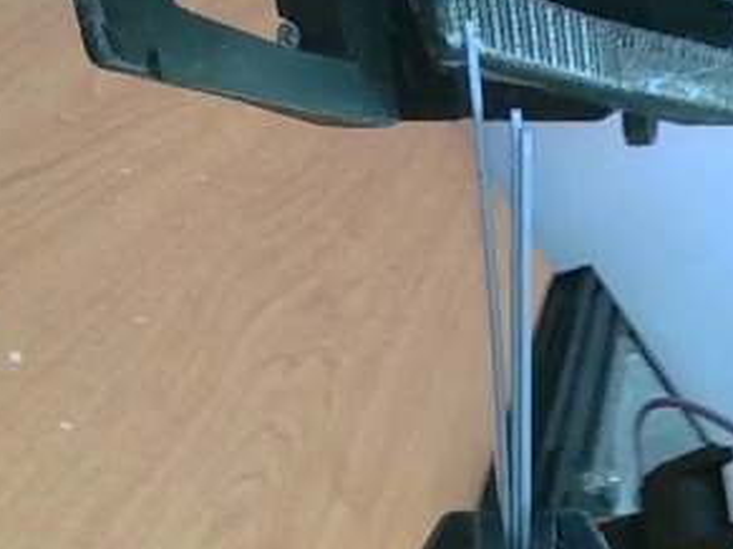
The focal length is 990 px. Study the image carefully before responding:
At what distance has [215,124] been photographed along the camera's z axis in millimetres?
546

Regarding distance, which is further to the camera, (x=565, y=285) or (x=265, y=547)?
(x=565, y=285)

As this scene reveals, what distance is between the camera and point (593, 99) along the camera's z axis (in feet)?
0.45

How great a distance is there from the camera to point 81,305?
17.13 inches

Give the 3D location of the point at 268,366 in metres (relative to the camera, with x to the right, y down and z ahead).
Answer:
(-0.047, 0.045, 0.507)

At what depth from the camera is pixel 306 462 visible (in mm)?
502

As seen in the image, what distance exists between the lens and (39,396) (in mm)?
404

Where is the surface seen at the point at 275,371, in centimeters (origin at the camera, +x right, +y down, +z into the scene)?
(-4.4, 4.8, 51.0)

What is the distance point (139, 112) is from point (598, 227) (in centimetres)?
45.5

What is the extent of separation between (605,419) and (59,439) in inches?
18.79

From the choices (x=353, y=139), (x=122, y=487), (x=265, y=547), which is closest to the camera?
(x=122, y=487)

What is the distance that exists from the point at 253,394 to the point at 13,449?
130mm

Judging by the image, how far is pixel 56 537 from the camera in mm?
388

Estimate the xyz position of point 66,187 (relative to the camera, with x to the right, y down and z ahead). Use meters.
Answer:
(-0.131, -0.039, 0.453)

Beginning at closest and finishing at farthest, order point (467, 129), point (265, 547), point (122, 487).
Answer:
point (122, 487) < point (265, 547) < point (467, 129)

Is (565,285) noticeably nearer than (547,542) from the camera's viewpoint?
No

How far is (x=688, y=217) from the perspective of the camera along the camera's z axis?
2.629 feet

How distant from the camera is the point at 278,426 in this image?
49.7 centimetres

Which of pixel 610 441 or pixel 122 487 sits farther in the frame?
pixel 610 441

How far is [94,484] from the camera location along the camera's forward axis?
1.338 feet

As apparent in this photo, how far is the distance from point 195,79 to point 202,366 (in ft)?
1.07

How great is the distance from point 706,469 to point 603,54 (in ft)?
1.52

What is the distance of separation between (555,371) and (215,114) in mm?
336
